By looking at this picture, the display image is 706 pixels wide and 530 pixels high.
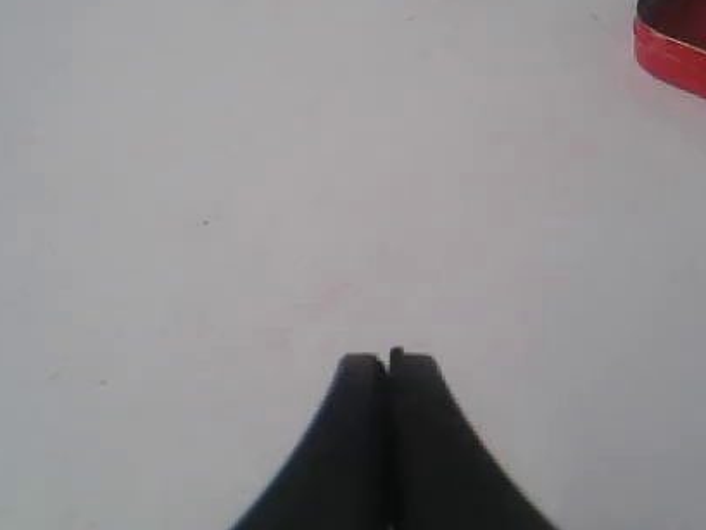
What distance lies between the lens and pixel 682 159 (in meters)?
0.318

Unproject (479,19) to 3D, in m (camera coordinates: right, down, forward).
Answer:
(0.061, -0.118, 0.401)

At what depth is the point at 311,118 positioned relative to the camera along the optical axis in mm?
364

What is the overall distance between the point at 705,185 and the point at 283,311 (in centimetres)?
15.9

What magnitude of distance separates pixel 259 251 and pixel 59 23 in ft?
0.712

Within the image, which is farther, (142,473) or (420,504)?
(142,473)

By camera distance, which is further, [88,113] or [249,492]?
[88,113]

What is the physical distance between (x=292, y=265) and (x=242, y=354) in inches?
1.60

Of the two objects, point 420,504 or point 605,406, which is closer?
point 420,504

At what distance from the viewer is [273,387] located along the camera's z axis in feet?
0.892

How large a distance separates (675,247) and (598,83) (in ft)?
0.318

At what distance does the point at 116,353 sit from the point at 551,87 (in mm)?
206

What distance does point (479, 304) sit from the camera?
28.4cm

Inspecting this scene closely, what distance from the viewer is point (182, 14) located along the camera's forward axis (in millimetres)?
438

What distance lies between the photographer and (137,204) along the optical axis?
339mm

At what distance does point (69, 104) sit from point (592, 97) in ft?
0.772

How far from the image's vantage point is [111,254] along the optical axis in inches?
12.64

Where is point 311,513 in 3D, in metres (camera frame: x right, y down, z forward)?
(-0.004, 0.022, 0.079)

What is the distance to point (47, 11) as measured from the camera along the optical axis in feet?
1.496

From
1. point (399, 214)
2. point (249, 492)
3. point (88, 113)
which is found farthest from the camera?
point (88, 113)

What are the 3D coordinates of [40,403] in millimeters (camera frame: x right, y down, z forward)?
(-99, 43, 279)

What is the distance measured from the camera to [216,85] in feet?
1.279

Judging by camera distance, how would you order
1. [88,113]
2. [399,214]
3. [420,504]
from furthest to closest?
1. [88,113]
2. [399,214]
3. [420,504]
